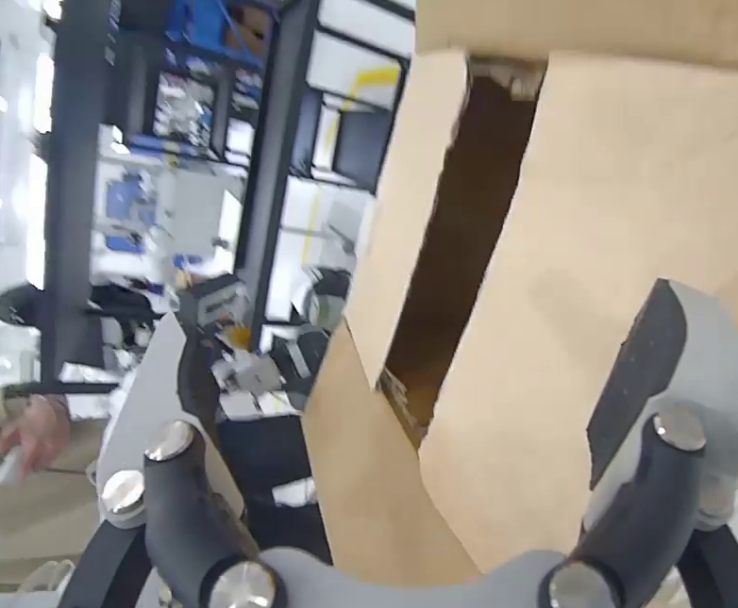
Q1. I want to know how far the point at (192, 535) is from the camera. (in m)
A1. Around 0.070 metres

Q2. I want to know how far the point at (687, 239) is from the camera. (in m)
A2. Around 0.136 metres

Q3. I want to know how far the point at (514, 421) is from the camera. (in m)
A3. Around 0.214 metres

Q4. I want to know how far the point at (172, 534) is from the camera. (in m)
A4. Around 0.071 metres

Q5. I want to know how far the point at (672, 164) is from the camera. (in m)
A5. Around 0.139 metres

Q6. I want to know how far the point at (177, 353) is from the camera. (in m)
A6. Around 0.106 metres

